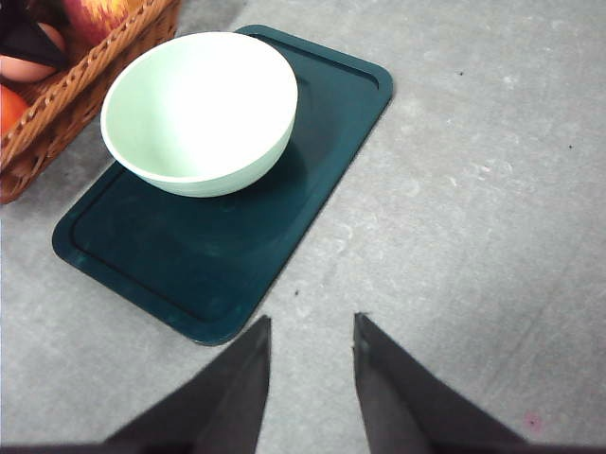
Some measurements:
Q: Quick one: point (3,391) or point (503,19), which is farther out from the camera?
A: Point (503,19) is more distant.
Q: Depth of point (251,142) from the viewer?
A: That's 338 mm.
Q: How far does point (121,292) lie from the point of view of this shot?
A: Maybe 289 mm.
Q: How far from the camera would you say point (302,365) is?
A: 269 mm from the camera.
